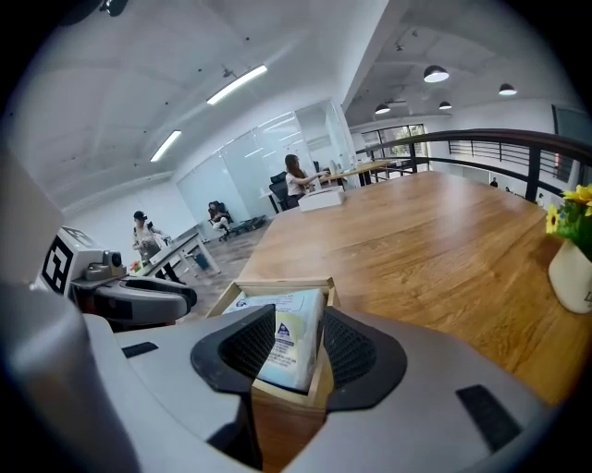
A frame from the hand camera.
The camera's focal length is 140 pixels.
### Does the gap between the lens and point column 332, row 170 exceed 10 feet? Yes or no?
no

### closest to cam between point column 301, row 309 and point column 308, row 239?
point column 301, row 309

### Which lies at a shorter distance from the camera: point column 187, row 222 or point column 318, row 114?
point column 318, row 114

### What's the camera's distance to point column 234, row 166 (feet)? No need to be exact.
10 feet

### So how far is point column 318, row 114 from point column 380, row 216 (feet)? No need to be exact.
12 feet

